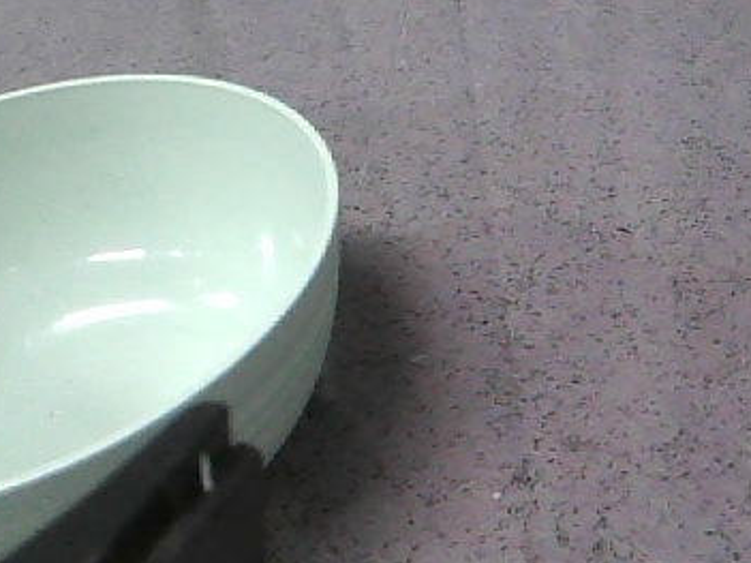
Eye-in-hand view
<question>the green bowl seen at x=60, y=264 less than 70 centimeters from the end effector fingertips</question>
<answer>Yep</answer>
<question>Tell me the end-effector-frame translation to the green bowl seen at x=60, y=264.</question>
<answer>Left 17.3 centimeters, down 10.3 centimeters and forward 27.4 centimeters</answer>
